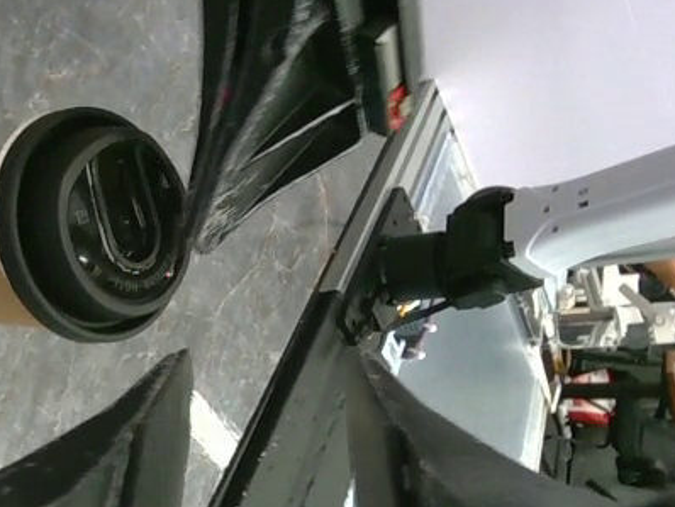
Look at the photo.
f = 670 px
<question>The cup is it farther from camera than the spot at (384, 395)? Write 1 for yes and 0 for no.</question>
<answer>1</answer>
<question>Is the spot at (224, 321) more than 720 mm from where the picture was taken? Write 1 for yes and 0 for no.</question>
<answer>0</answer>
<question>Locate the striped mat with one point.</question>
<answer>Not in frame.</answer>
<question>how far the spot at (526, 329) from the spot at (382, 348)
[mm] Roughly is fine.</question>
<answer>504</answer>
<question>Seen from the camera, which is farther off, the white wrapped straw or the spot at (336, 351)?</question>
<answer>No white wrapped straw in view.</answer>
